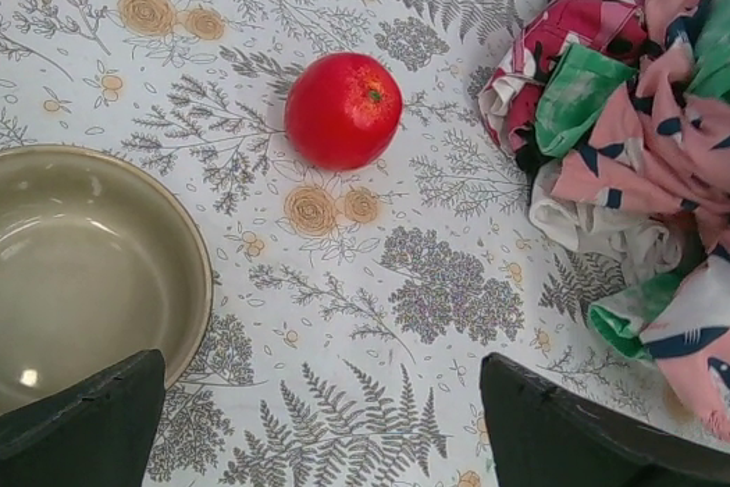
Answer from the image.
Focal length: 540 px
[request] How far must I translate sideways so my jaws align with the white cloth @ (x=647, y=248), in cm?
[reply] right by 26.5
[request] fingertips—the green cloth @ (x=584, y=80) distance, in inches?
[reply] 16.6
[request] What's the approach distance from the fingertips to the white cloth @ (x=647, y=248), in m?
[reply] 0.236
